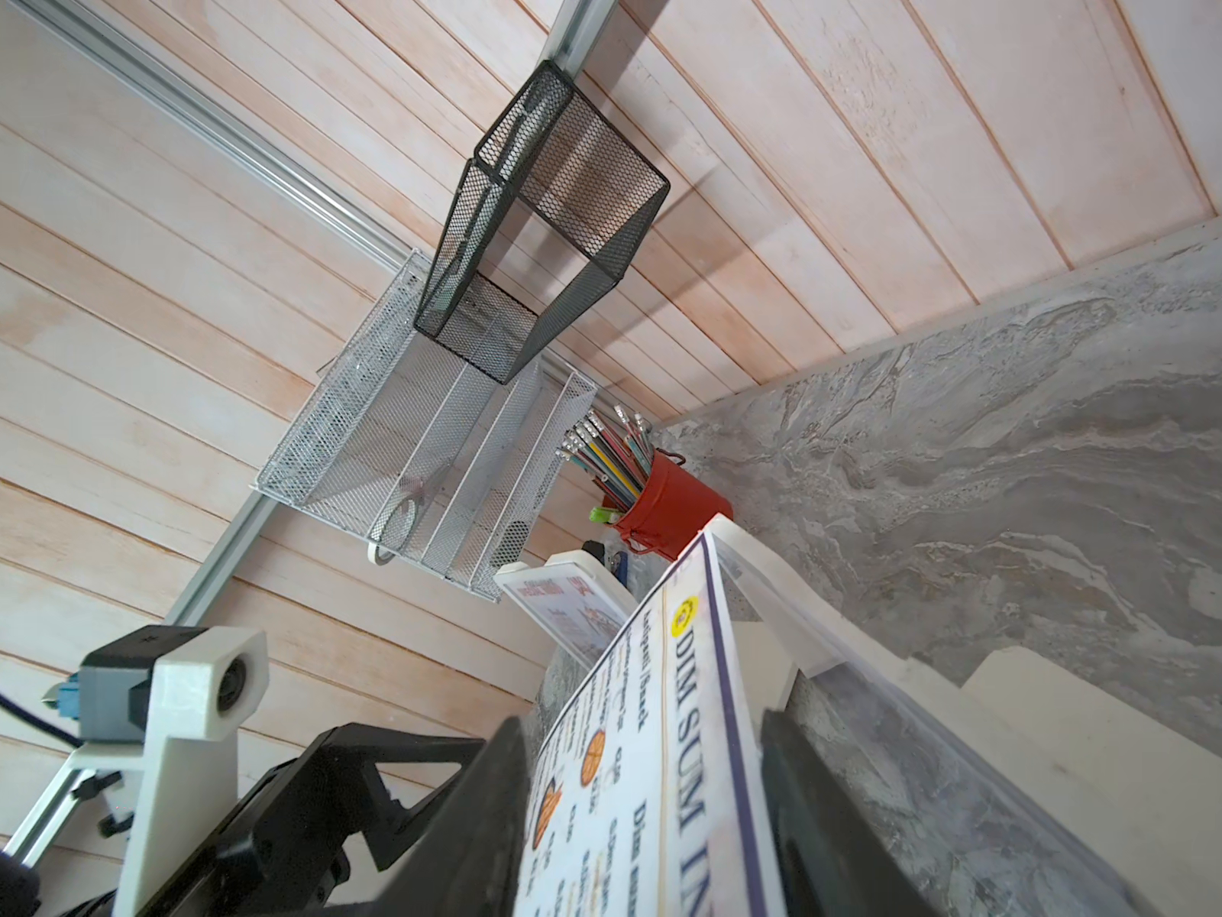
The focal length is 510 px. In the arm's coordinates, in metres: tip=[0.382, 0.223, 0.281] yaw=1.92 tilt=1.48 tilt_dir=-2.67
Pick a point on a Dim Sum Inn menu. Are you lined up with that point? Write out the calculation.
Dim Sum Inn menu: pixel (644, 810)
Going straight down, the gripper lands at: (696, 764)
Offset right in the picture ≈ -0.019 m
Offset up in the picture ≈ -0.002 m
Picture right, in the arm's axes = (cos(yaw), sin(yaw)) = (cos(1.92), sin(1.92)) = (-0.342, 0.940)
Picture up, in the arm's axes = (-sin(yaw), cos(yaw)) = (-0.940, -0.342)
Move = offset right × picture right + offset up × picture up = -0.019 × (-0.342, 0.940) + (-0.002) × (-0.940, -0.342) = (0.008, -0.017) m
New position = tip + move = (0.382, 0.223) + (0.008, -0.017) = (0.390, 0.206) m
Length of the move = √(0.008² + (-0.017)²) = 0.019 m
Lined up (within 0.02 m)? 0.019 < 0.02, so yes
